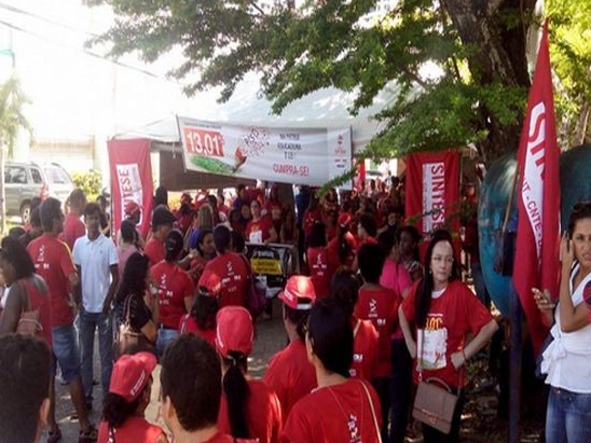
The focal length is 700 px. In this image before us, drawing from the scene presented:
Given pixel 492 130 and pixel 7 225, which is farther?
pixel 7 225

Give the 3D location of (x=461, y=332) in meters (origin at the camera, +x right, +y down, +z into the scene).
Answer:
(1.02, 0.69, 4.35)

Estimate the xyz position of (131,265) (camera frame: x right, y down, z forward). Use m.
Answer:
(-1.19, 0.32, 5.06)

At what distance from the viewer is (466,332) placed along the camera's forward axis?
14.3 ft

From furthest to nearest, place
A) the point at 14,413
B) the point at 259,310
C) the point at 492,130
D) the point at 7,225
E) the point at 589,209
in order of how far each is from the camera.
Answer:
the point at 7,225 → the point at 259,310 → the point at 492,130 → the point at 589,209 → the point at 14,413

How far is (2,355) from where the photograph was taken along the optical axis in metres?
2.33

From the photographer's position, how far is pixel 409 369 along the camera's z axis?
17.3ft

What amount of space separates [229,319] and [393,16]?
4.16 m

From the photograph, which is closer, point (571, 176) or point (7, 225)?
point (571, 176)

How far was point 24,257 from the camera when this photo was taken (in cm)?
525

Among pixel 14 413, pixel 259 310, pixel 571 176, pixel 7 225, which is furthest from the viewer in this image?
pixel 7 225

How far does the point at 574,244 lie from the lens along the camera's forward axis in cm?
366

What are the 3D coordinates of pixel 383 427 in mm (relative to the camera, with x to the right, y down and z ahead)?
(581, 1362, 4645)

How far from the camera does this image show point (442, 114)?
4930 mm

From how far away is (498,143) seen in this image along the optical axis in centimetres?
574

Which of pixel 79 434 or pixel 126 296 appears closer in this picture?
pixel 126 296

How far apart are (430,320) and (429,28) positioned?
9.46 feet

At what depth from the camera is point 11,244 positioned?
5226mm

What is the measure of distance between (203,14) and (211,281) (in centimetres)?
247

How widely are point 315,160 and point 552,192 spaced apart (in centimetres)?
456

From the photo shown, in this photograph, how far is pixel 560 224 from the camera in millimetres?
4529

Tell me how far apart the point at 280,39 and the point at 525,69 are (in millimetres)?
2047

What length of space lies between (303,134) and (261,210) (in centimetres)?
365
